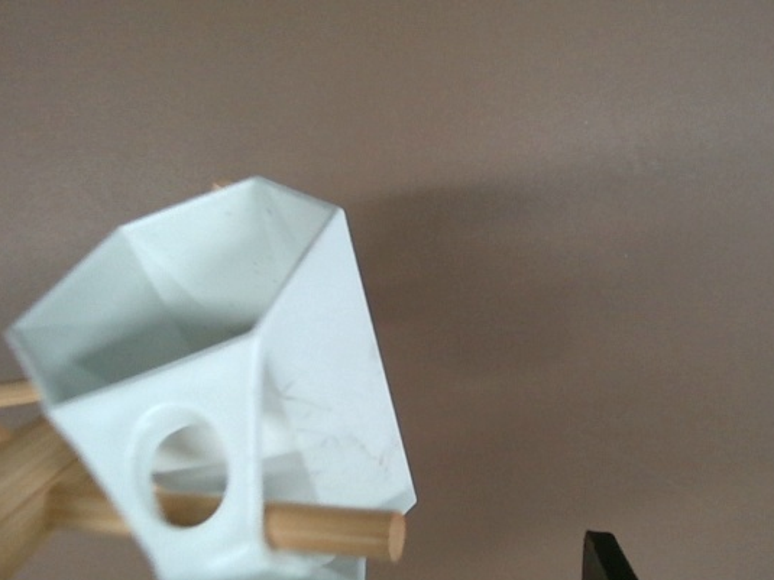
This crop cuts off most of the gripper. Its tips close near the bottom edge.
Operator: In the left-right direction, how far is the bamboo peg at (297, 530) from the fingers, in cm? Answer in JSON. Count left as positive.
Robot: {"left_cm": 2.3}
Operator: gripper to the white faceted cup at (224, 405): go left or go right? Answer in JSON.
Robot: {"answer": "left"}
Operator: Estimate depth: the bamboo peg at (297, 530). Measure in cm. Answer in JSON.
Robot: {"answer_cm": 12.1}
